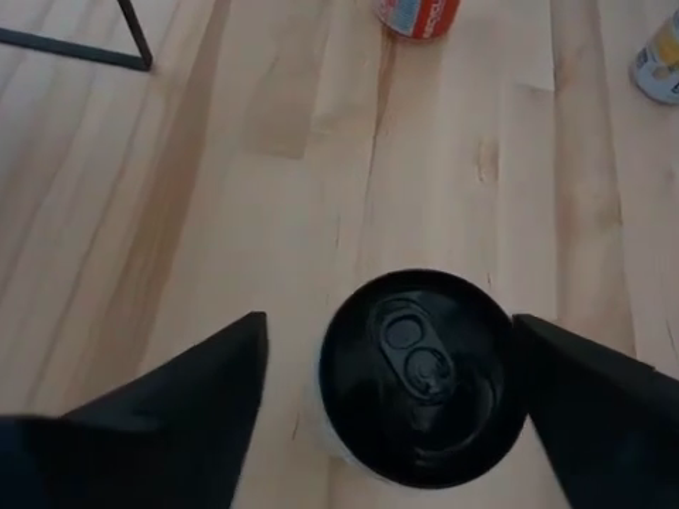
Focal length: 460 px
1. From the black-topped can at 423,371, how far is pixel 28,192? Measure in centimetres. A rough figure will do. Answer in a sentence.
Measured in 3D, the distance from the black-topped can at 423,371 to pixel 28,192 is 29cm.
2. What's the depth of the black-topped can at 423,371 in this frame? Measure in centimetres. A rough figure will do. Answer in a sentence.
The depth of the black-topped can at 423,371 is 12cm.
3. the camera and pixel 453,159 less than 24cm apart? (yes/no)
no
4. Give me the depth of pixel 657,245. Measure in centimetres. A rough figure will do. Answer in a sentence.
Relative to the camera, pixel 657,245 sits at a depth of 31cm.
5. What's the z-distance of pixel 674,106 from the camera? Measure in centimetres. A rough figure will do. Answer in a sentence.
The depth of pixel 674,106 is 36cm.
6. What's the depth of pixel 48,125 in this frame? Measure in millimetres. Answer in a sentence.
Pixel 48,125 lies at roughly 312mm from the camera.
